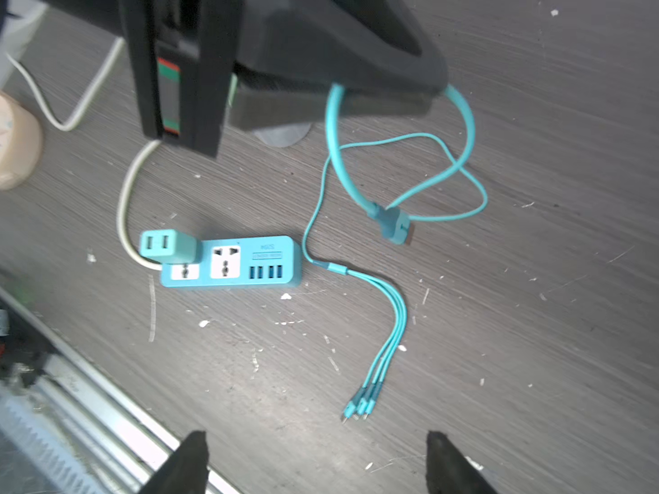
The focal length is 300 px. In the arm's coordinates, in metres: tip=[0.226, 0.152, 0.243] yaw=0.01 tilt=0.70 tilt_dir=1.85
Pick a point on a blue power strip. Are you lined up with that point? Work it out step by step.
Blue power strip: pixel (253, 262)
Spot straight below the gripper: (378, 373)
Offset right in the picture ≈ -0.129 m
Offset up in the picture ≈ 0.107 m
Picture right, in the arm's axes = (cos(yaw), sin(yaw)) = (cos(0.01), sin(0.01)) = (1.000, 0.010)
Picture up, in the arm's axes = (-sin(yaw), cos(yaw)) = (-0.010, 1.000)
Move = offset right * picture right + offset up * picture up = -0.129 * (1.000, 0.010) + 0.107 * (-0.010, 1.000) = (-0.130, 0.106) m
Goal = tip + move = (0.226, 0.152) + (-0.130, 0.106) = (0.096, 0.258) m
Distance to move = sqrt((-0.130)^2 + 0.106^2) = 0.168 m
Lined up (within 0.02 m)? 0.168 >= 0.02, so no
